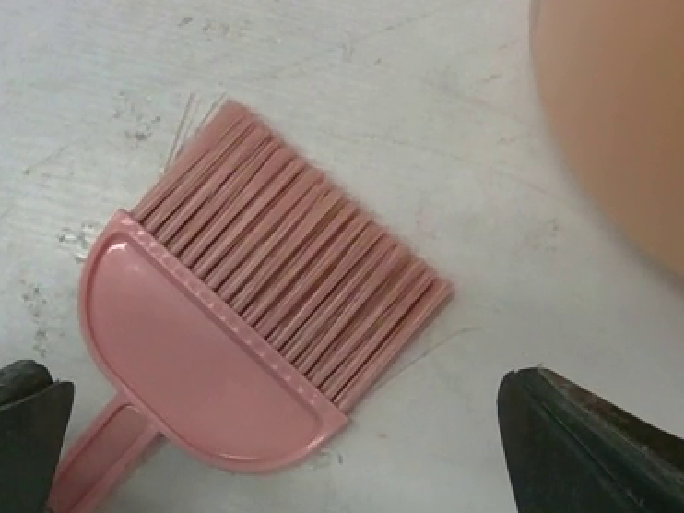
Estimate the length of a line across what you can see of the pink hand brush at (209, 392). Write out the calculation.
Actual size ≈ 11.2 cm
Edge pixels: (81, 280), (292, 464)
Size in pixels = √((292 − 81)² + (464 − 280)²) = 280 px
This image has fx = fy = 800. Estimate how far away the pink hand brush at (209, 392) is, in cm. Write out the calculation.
Distance = focal length × actual size ÷ size in pixels = 800 × 11.2 ÷ 280 = 32.0 cm
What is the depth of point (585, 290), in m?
0.300
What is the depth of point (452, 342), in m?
0.303
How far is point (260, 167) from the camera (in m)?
0.322
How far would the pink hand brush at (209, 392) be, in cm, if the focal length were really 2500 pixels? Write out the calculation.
Distance = focal length × actual size ÷ size in pixels = 2500 × 11.2 ÷ 280 = 100.0 cm
